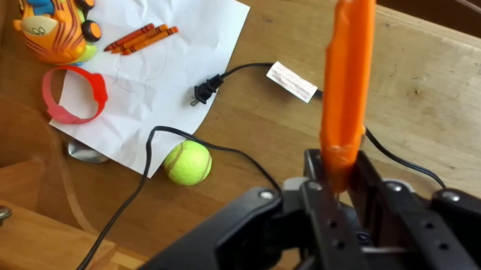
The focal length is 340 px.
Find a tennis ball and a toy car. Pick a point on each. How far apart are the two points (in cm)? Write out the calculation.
Tennis ball: at (188, 160), depth ≈ 44.9 cm
Toy car: at (58, 31), depth ≈ 43.6 cm
Gap in the image plane ≈ 23.2 cm
Depth gap = 44.9 - 43.6 = 1.3 cm
Straight-line distance = sqrt(gap in the image plane^2 + depth gap^2) = sqrt(23.2^2 + 1.3^2) = 23.2 cm
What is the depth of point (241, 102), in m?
0.48
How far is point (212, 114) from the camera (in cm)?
49.3
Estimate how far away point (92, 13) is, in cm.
48.0
